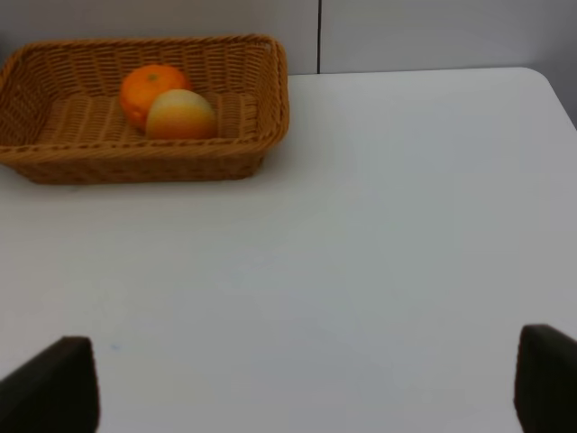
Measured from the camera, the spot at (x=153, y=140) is 49 centimetres away.
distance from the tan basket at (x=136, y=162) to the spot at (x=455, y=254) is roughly 30 centimetres
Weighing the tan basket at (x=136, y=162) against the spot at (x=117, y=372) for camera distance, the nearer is the spot at (x=117, y=372).
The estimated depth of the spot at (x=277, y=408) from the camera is 39 centimetres.
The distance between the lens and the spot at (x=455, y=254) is 48 centimetres.
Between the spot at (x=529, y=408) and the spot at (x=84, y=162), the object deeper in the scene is the spot at (x=84, y=162).
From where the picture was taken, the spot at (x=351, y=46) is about 65 centimetres away.
